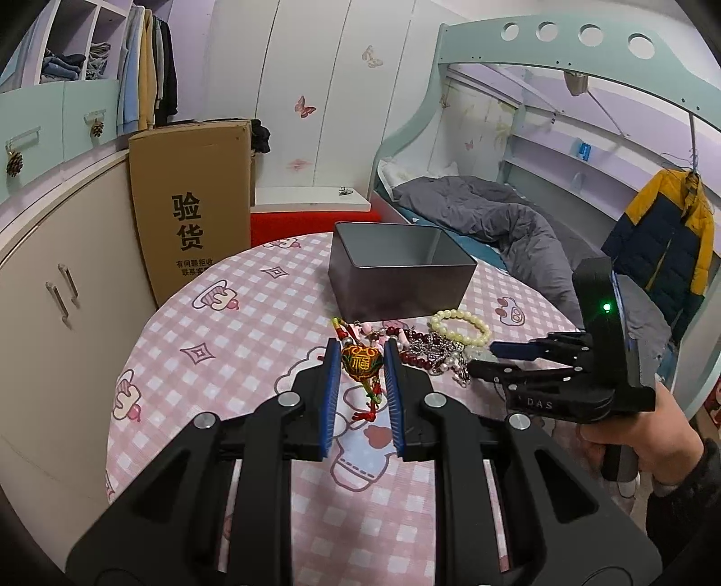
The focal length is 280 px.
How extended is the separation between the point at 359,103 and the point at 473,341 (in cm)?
159.1

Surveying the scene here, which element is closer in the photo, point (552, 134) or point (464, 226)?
point (464, 226)

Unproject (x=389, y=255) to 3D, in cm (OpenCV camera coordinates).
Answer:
(3.4, -2.9, 35.7)

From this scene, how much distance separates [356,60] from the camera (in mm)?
1239

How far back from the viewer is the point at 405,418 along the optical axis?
6.9 cm

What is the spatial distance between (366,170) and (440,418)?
1.778m

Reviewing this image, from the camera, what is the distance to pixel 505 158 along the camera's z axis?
75.47 inches

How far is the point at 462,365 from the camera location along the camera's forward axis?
248mm

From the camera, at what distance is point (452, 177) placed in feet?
5.194

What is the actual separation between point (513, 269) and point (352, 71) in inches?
53.36

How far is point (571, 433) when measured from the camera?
180mm

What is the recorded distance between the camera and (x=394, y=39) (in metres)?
1.203

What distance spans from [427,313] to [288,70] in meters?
1.527

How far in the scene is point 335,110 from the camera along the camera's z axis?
4.591 feet

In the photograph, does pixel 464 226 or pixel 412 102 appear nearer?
pixel 464 226

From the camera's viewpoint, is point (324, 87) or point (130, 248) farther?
point (324, 87)

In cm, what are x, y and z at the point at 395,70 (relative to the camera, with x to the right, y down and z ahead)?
(20.3, -125.5, 133.7)
